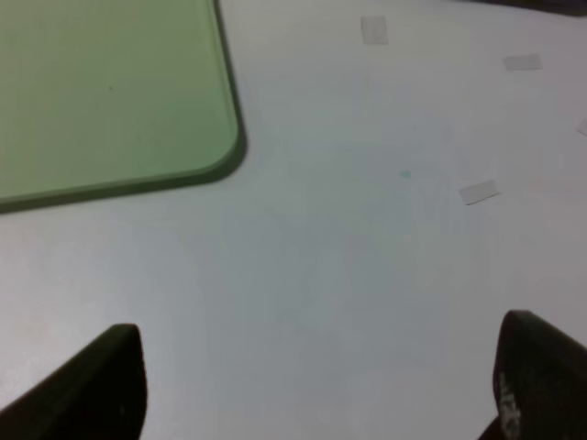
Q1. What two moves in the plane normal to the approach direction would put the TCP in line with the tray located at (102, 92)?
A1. 4.7 inches to the left / 0.7 inches up

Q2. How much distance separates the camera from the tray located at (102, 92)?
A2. 13.4 inches

